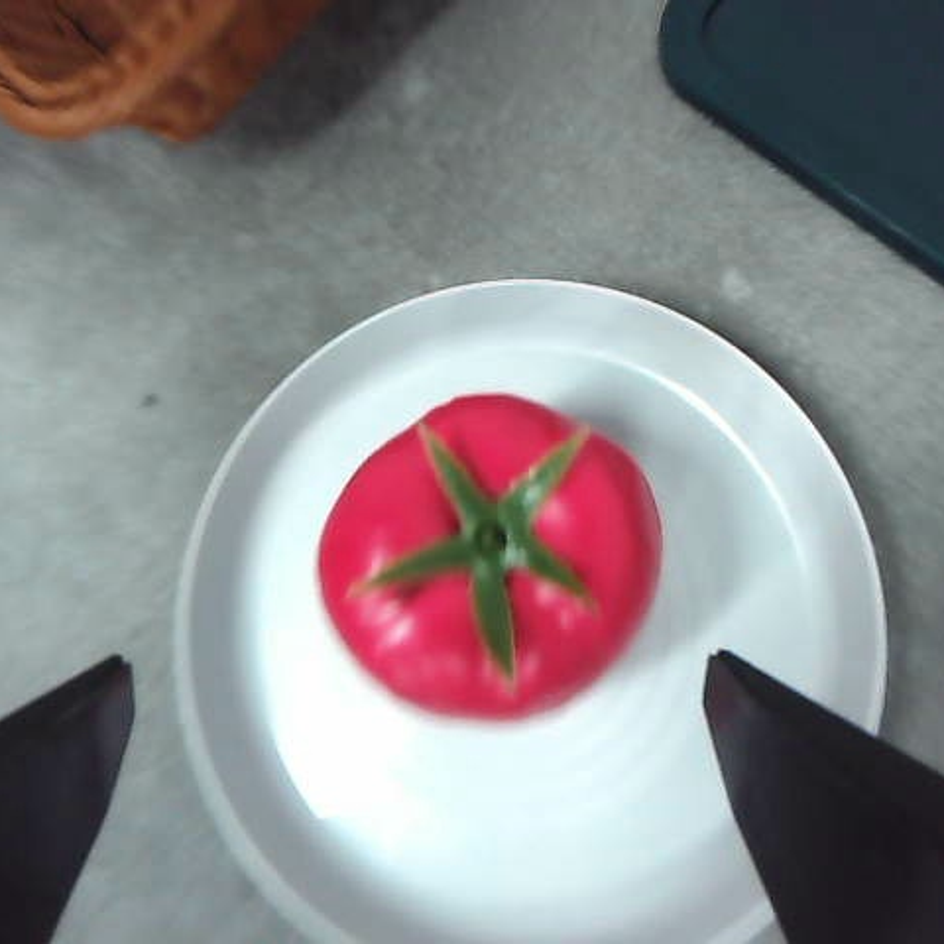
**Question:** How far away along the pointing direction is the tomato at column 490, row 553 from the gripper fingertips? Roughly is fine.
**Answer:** 0.07 meters forward.

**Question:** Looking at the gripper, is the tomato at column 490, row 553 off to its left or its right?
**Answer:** Right, as far as I can tell.

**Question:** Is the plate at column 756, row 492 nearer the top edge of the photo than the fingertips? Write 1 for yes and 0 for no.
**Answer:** 1.

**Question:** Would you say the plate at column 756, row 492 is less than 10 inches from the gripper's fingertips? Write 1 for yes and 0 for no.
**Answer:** 1

